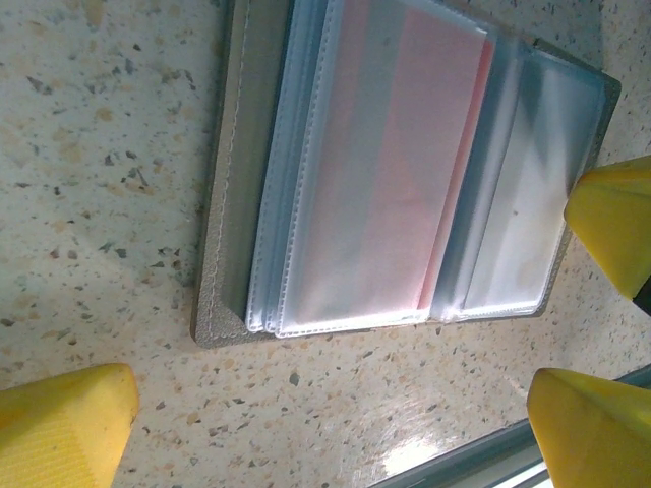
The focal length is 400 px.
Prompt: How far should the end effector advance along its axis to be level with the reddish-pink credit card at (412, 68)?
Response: 47 millimetres

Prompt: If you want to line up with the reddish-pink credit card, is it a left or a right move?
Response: Right

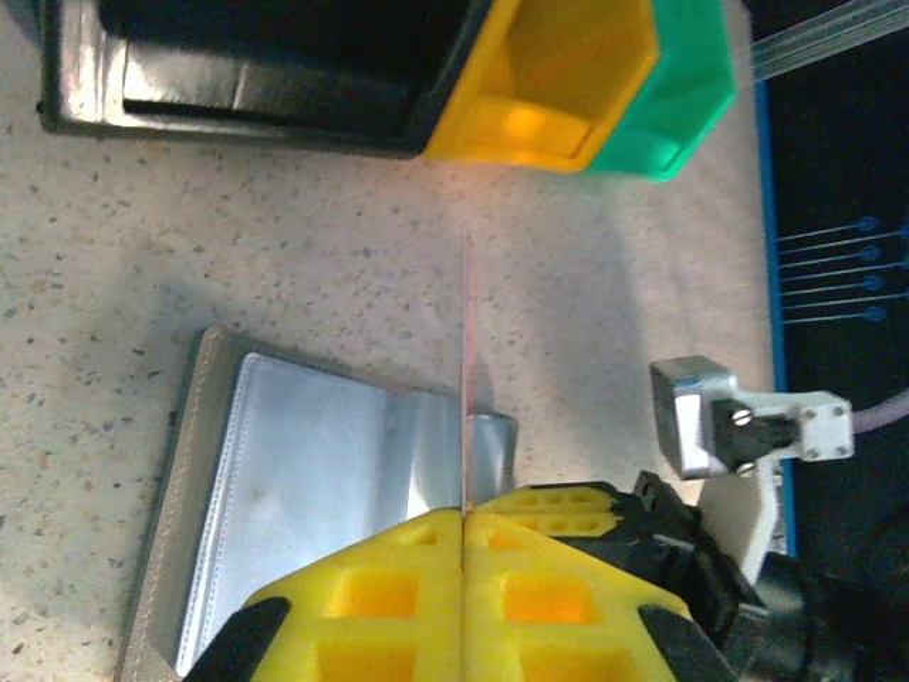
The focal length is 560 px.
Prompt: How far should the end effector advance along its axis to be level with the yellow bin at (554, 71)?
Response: 251 millimetres

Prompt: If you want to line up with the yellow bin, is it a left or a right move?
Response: Right

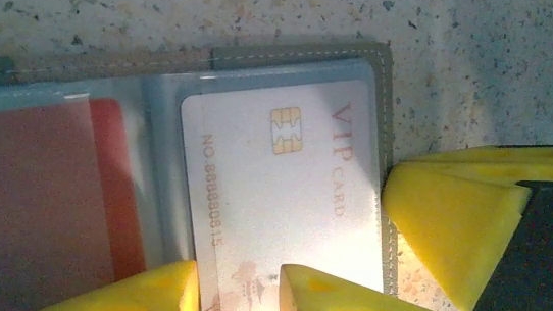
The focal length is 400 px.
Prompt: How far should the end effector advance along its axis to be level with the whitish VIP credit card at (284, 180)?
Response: 25 millimetres

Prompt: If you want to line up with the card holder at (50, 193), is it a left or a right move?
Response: Left

